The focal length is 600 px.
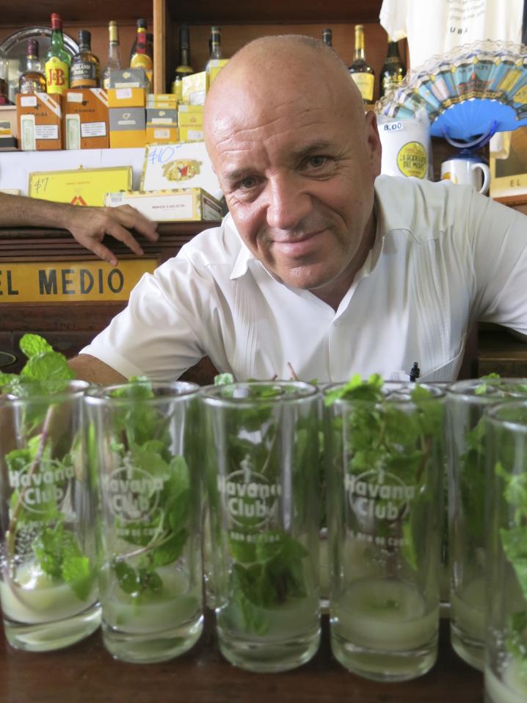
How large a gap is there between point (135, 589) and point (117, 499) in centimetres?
7

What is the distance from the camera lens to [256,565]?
16.1 inches

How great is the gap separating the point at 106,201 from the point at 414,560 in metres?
1.71

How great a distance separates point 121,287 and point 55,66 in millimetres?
989

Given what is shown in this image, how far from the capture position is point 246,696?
391 mm

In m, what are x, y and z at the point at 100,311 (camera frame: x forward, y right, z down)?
(1.81, -0.49, -0.12)

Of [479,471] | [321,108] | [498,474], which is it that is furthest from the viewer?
[321,108]

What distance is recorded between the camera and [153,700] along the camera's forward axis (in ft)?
1.28

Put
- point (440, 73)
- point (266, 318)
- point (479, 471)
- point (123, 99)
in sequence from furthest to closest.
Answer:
point (123, 99) > point (440, 73) > point (266, 318) > point (479, 471)

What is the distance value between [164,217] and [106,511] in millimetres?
1451

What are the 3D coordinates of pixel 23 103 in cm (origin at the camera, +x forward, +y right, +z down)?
(216, -86, -89)

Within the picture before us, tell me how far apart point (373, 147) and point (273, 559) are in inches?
40.3

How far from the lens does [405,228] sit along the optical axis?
4.19 ft

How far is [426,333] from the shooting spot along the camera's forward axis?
1271mm

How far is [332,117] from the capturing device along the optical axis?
107 centimetres

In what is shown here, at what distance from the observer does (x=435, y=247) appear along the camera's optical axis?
130 centimetres

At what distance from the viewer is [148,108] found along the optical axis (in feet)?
6.92

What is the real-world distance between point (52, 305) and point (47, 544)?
1469 mm

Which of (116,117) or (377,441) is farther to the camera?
(116,117)

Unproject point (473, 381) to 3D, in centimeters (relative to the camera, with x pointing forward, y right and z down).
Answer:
(51, 18, 3)

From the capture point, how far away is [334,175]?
1102 mm

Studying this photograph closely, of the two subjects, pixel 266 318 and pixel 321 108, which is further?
pixel 266 318

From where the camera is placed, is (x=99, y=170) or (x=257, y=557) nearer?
(x=257, y=557)
